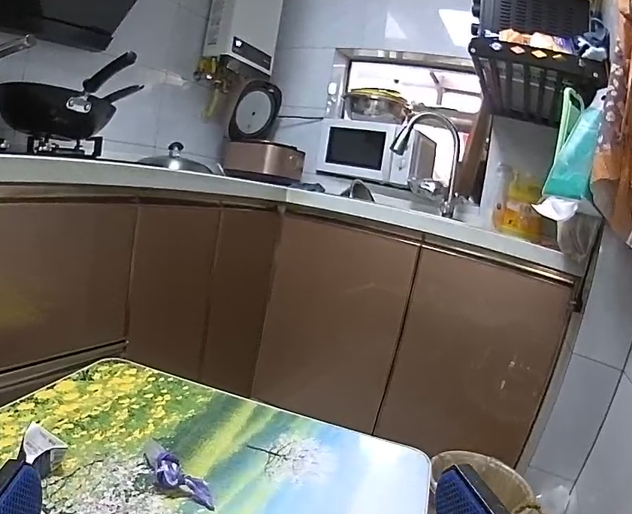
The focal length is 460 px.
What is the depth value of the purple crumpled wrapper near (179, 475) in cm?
45.0 cm
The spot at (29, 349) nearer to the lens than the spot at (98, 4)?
Yep
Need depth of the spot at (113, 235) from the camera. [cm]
86.6 cm
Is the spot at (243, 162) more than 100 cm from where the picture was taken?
Yep
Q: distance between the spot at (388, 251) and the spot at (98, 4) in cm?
112.4 cm
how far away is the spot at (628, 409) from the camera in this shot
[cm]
75.7 cm
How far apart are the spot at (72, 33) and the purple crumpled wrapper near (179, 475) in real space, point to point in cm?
129.9 cm
